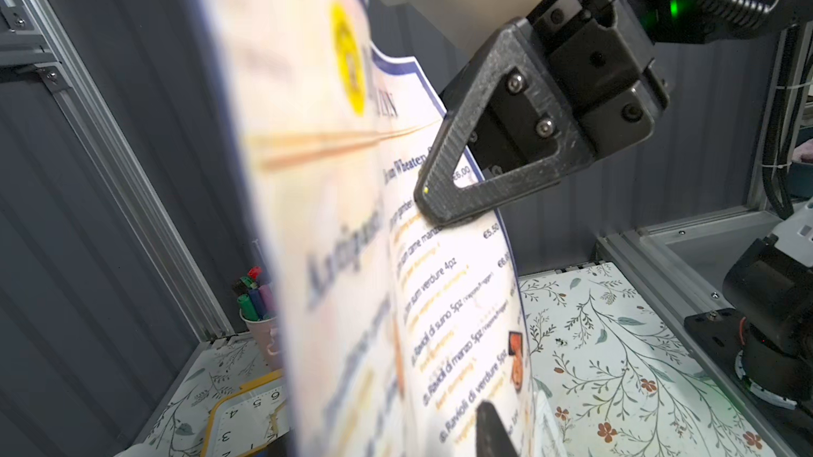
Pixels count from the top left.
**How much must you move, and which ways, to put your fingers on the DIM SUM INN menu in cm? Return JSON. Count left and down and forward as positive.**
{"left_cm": 1.0, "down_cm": -1.8, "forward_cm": 1.8}

